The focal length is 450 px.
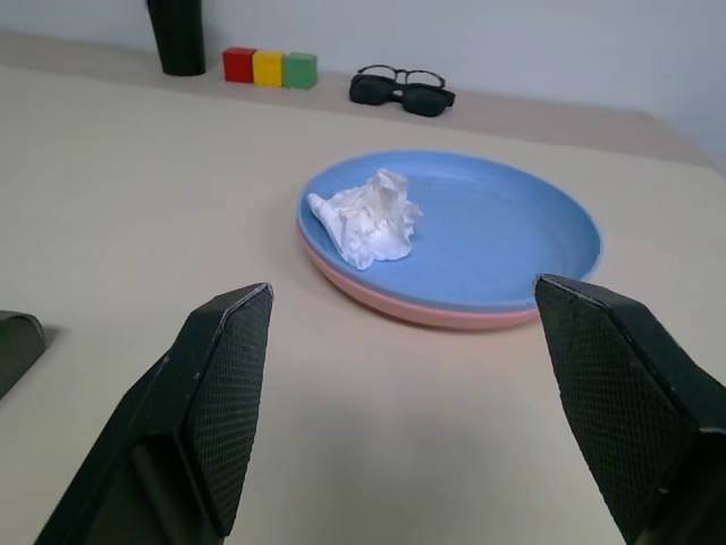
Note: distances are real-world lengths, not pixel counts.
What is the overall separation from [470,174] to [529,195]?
0.052 m

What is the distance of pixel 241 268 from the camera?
28.4cm

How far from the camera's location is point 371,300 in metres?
0.238

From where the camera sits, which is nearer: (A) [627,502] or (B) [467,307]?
(A) [627,502]

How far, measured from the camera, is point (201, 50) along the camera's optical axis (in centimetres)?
66.4

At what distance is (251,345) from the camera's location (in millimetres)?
85

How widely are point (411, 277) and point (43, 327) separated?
206mm

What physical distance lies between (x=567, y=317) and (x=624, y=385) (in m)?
0.020

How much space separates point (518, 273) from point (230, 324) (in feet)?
0.812

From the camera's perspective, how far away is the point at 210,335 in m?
0.070

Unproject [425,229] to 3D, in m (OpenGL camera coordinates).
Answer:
(0.048, 0.031, -0.323)

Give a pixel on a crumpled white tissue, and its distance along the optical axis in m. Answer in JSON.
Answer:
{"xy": [369, 219], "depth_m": 0.288}

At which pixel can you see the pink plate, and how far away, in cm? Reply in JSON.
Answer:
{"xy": [454, 315], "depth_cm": 22.5}

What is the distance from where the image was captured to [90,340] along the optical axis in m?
0.230

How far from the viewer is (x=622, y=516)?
0.227 ft

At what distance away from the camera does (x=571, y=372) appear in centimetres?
8.4

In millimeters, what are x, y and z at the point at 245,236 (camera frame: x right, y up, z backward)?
(-79, 25, -314)

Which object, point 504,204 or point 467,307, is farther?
point 504,204

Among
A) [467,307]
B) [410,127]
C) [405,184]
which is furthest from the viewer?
[410,127]
